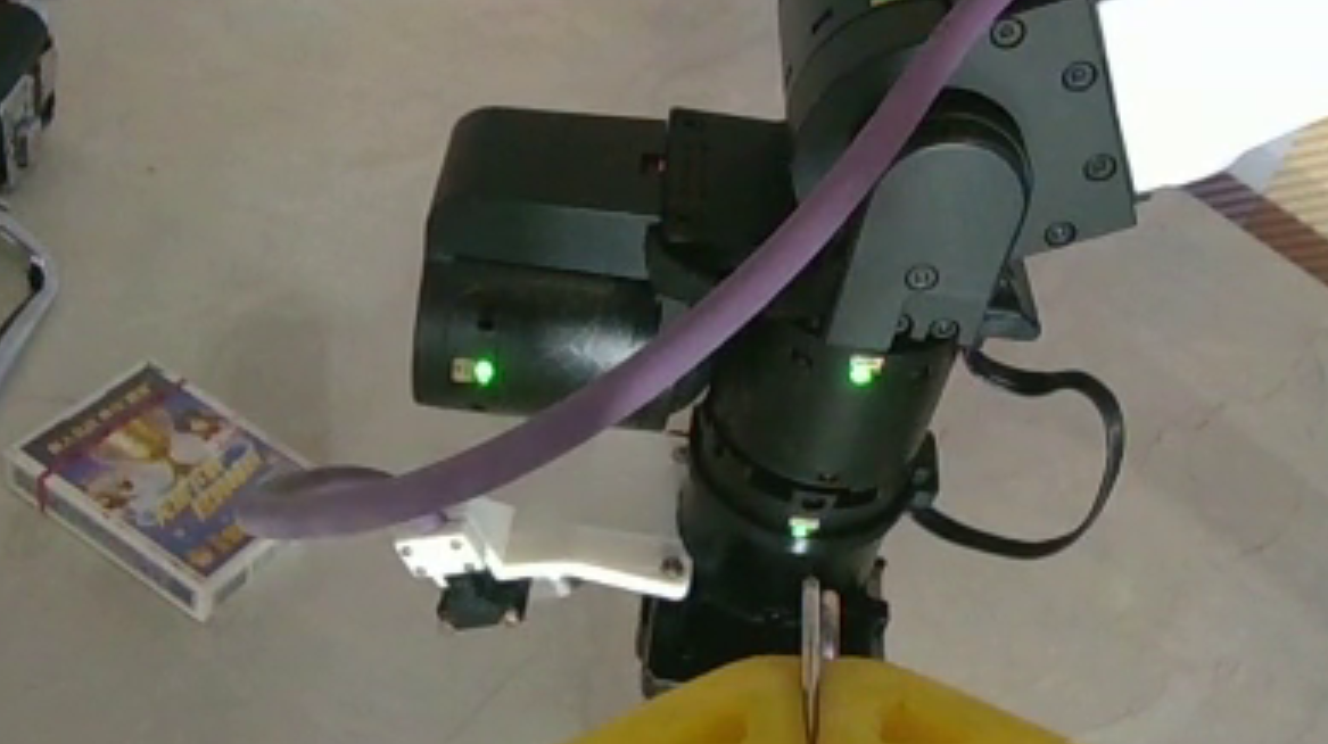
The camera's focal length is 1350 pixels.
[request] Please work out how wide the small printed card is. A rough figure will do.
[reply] 6 cm
